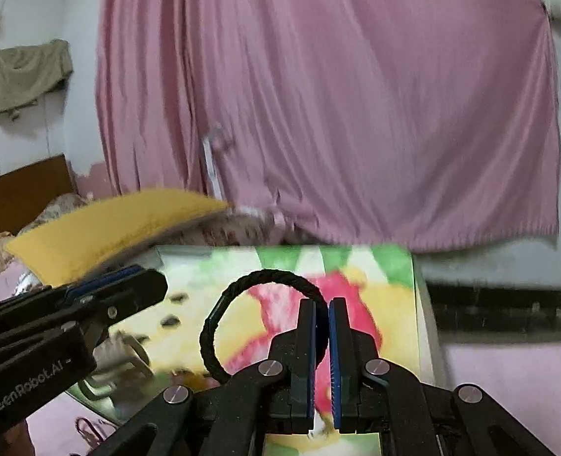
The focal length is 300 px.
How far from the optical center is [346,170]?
47.73 inches

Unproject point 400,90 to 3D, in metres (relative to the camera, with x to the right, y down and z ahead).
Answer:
(0.430, -0.511, 0.973)

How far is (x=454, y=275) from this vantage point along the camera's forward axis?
1197 millimetres

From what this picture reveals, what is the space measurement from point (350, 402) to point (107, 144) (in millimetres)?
2109

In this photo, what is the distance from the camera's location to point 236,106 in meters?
1.329

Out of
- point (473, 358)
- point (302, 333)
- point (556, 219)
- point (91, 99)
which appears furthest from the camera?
point (91, 99)

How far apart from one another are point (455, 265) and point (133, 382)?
1.325m

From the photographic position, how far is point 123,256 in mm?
599

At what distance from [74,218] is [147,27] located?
50.03 inches

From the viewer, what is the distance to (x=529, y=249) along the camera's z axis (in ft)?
3.242

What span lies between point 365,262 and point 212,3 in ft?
4.858

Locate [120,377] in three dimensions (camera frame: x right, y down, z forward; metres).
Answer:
(-0.122, 0.108, 0.183)

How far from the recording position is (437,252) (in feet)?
3.908

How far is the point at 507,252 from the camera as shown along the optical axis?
3.411ft

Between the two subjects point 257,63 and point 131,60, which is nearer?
point 257,63

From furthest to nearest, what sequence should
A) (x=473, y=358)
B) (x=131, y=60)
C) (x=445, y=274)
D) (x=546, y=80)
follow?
(x=131, y=60), (x=445, y=274), (x=546, y=80), (x=473, y=358)

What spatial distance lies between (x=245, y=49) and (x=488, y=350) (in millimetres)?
1369

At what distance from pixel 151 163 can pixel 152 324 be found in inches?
61.62

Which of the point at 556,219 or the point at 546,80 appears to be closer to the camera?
the point at 546,80

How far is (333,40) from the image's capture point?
100.2cm

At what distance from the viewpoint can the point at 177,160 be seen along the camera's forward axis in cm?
153.7

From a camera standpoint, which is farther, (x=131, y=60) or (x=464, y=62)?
(x=131, y=60)

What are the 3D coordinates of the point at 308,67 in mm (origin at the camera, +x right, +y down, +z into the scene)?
(99, -645, 1101)
